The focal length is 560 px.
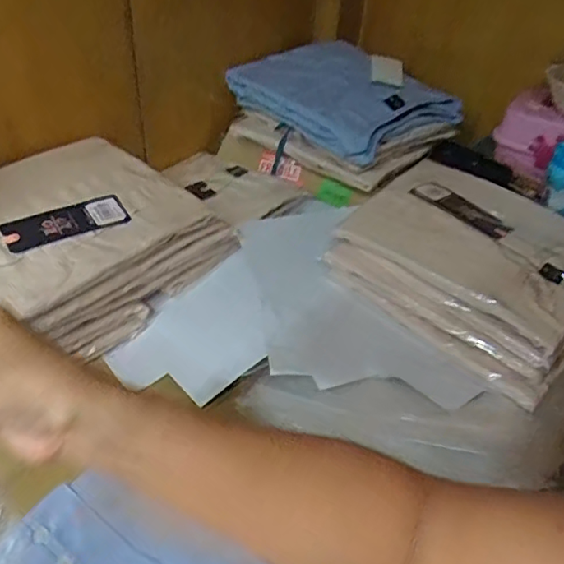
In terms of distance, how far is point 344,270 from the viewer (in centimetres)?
64.0

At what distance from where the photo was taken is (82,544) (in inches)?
16.59

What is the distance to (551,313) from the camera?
1.839 feet

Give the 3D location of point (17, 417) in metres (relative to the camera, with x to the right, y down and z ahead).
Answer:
(-0.117, 0.060, 0.249)

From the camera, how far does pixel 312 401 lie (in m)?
0.52

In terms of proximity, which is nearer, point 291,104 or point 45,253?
point 45,253

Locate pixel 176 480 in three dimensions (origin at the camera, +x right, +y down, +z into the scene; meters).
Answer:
(-0.052, 0.097, 0.276)

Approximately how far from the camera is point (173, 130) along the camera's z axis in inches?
34.84

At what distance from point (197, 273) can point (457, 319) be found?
292 mm

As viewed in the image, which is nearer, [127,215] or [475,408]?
[475,408]

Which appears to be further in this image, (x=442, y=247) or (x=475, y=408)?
(x=442, y=247)

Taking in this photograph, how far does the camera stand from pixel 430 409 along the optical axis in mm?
520

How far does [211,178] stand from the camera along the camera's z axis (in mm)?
800

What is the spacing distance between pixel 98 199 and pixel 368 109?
1.255 ft

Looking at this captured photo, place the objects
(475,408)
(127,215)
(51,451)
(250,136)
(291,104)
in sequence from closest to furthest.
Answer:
1. (51,451)
2. (475,408)
3. (127,215)
4. (291,104)
5. (250,136)

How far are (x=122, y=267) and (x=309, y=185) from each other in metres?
0.35

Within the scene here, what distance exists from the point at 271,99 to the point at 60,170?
1.026 feet

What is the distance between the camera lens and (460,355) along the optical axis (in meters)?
0.58

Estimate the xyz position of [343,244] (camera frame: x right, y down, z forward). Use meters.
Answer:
(0.069, -0.042, 0.632)

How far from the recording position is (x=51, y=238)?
0.56 metres

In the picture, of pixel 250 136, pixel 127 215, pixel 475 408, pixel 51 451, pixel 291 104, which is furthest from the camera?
pixel 250 136

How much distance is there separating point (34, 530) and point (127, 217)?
306 millimetres

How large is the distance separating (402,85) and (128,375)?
1.816ft
